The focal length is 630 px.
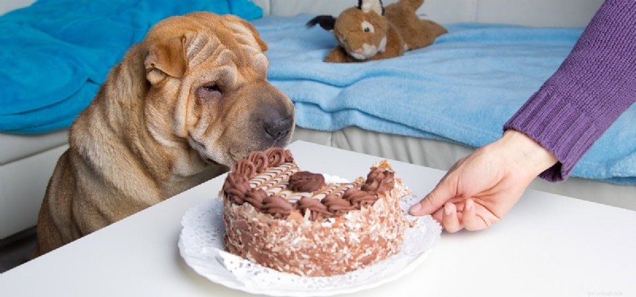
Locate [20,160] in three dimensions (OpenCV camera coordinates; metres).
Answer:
(-0.90, 0.04, 1.89)

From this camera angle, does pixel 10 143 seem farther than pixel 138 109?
Yes

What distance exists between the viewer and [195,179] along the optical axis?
128 centimetres

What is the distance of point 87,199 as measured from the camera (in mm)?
1227

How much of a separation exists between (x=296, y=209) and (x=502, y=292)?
0.24m

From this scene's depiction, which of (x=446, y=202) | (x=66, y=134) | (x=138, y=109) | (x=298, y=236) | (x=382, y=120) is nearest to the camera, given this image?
(x=298, y=236)

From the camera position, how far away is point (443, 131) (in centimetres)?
152

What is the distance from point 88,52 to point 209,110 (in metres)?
1.11

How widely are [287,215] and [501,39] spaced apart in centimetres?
175

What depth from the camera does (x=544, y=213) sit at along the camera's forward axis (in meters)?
0.87

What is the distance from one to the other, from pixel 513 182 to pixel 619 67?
0.20 metres

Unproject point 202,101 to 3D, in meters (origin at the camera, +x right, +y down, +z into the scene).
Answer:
(-0.21, -0.08, 1.13)

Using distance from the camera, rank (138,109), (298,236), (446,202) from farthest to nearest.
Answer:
(138,109), (446,202), (298,236)

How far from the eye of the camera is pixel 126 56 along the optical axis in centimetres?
122

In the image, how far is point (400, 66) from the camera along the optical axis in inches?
71.3

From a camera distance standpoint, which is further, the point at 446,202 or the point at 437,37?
the point at 437,37

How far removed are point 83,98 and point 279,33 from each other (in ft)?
2.71

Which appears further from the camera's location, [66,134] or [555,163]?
[66,134]

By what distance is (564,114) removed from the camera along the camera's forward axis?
31.5 inches

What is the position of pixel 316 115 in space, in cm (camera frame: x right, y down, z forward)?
(-1, -9, 177)

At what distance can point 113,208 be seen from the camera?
1224 mm

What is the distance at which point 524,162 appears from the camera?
80cm

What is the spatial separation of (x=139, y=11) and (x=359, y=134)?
1.12 m
